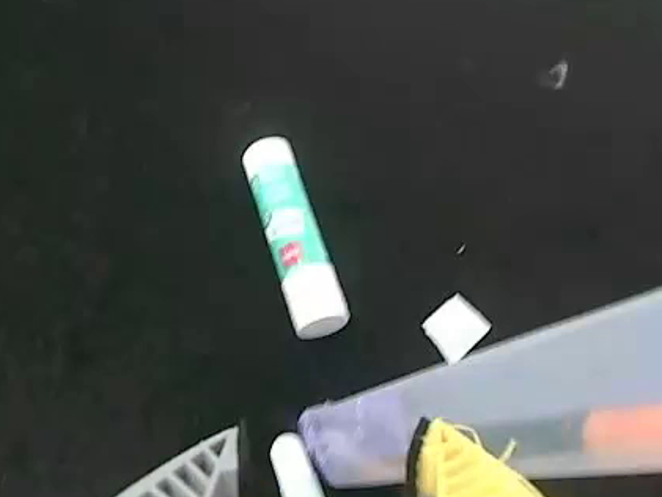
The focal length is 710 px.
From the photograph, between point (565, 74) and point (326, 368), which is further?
point (565, 74)

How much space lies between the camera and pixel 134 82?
0.971ft

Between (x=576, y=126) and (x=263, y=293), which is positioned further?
(x=576, y=126)

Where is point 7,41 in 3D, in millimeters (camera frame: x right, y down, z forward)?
(-131, -83, 286)

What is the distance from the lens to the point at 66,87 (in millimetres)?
284

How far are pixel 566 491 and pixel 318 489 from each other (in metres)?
0.101

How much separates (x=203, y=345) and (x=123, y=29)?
0.487 ft

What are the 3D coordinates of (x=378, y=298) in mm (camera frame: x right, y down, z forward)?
(19, 20, 283)

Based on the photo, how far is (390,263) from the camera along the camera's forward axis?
11.52 inches

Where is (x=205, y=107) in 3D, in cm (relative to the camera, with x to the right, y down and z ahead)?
(-5.3, -5.9, 30.1)

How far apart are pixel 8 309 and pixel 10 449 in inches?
1.85

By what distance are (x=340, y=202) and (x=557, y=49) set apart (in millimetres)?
173

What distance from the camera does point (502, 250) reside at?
31.5 centimetres

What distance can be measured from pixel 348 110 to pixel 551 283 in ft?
0.384

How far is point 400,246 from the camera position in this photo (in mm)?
298

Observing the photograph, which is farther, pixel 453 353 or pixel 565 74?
pixel 565 74

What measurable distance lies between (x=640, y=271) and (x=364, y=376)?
0.150 metres

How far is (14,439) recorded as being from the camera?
8.44 inches

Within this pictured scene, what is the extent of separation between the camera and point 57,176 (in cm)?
26.3

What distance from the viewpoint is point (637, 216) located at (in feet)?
1.152

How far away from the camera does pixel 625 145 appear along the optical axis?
37.3cm
